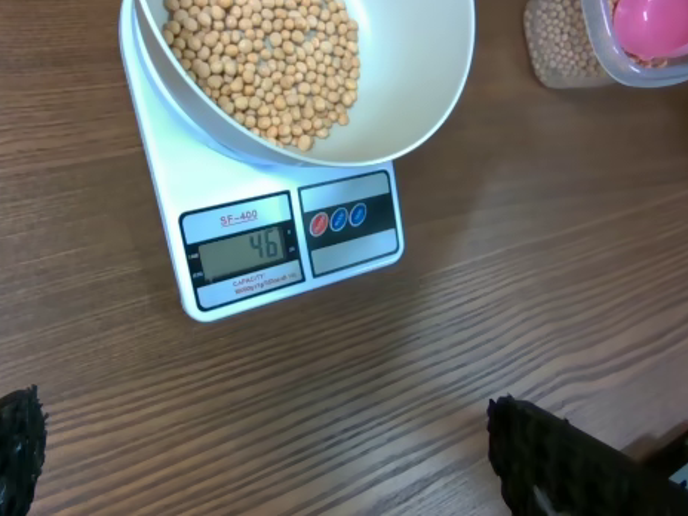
Q: quick check: the bowl at (414, 17) left or right of the tool tip
A: Right.
Q: From the fingertips, how far forward (along the gripper axis) is the scale at (279, 229)? Use cm.
A: Roughly 18.4 cm.
Q: What depth would a depth sensor at the camera report for the bowl at (414, 17)? Use cm.
A: Roughly 26.0 cm.
